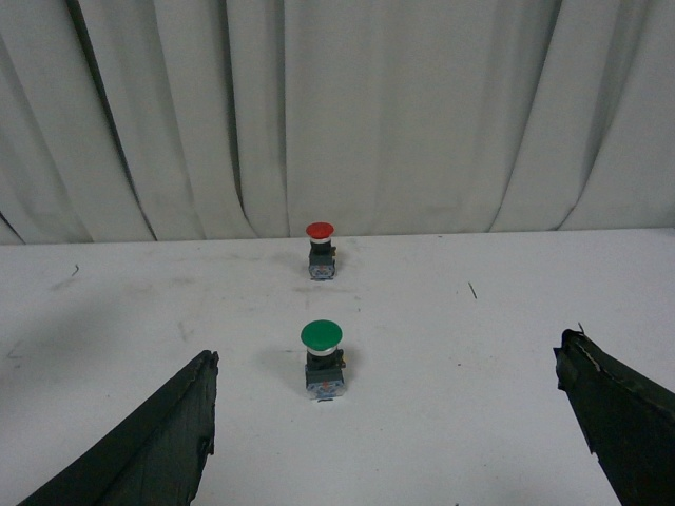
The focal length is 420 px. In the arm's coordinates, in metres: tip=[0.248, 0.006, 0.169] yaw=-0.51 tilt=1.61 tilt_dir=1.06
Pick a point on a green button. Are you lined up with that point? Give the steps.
Green button: pixel (322, 334)
Spot straight below the gripper: below the picture
Gap right in the picture ≈ -0.028 m
Gap up in the picture ≈ 0.226 m
Picture right, in the arm's axes = (cos(yaw), sin(yaw)) = (cos(-0.51), sin(-0.51)) = (0.873, -0.488)
Picture up, in the arm's axes = (-sin(yaw), cos(yaw)) = (0.488, 0.873)
Move = gap right * picture right + gap up * picture up = -0.028 * (0.873, -0.488) + 0.226 * (0.488, 0.873) = (0.086, 0.211) m
Goal = tip + move = (0.248, 0.006) + (0.086, 0.211) = (0.334, 0.217) m
Distance to move = sqrt(0.086^2 + 0.211^2) = 0.228 m
Lined up (within 0.02 m)? 0.228 >= 0.02, so no
